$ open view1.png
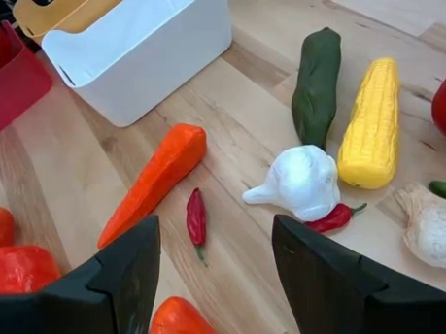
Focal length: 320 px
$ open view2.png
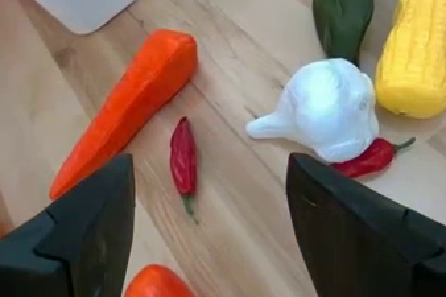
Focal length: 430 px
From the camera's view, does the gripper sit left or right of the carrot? right
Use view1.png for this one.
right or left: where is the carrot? left
